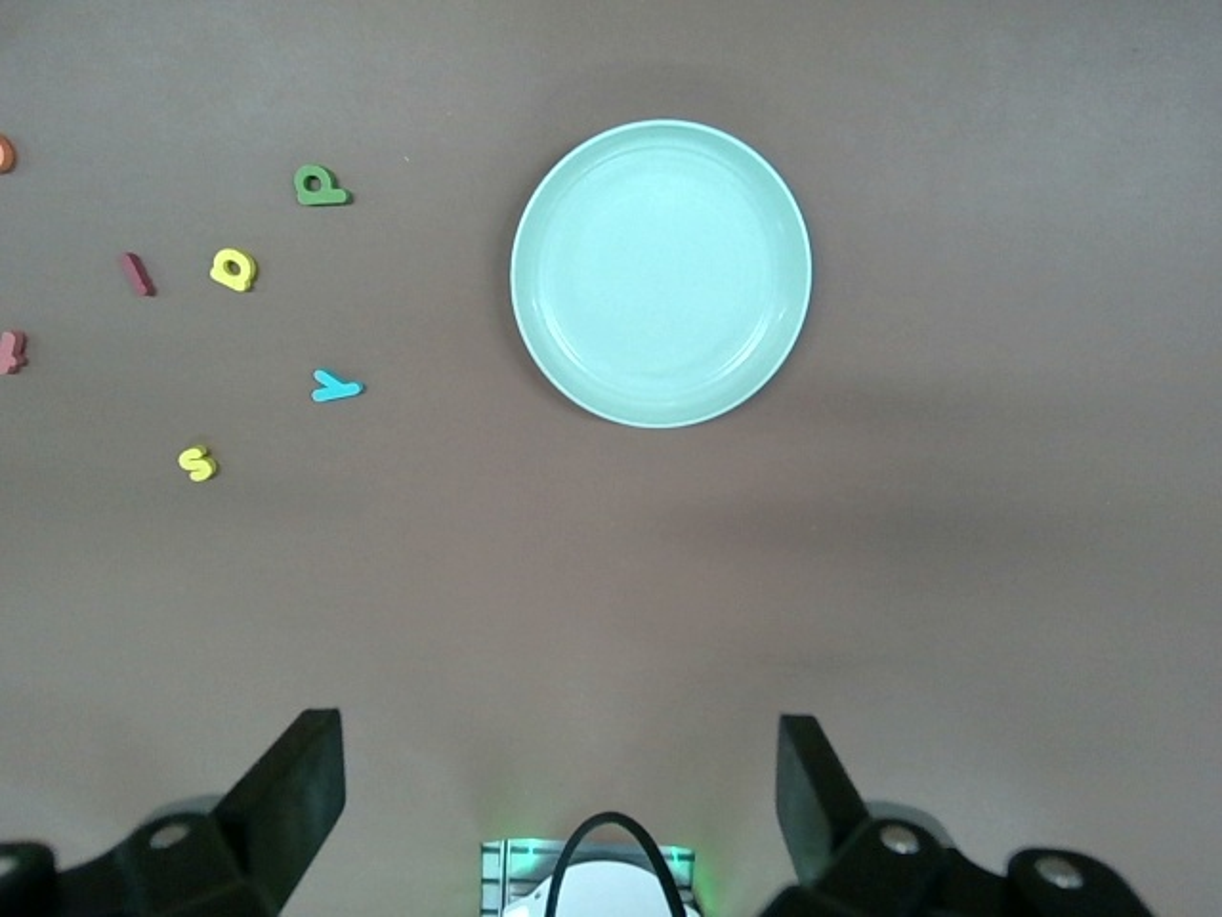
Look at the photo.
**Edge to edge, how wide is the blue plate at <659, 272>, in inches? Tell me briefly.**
The physical width of the blue plate at <659, 272> comes out to 7.8 in.

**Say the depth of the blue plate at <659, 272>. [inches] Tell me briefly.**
The camera is separated from the blue plate at <659, 272> by 19.9 in.

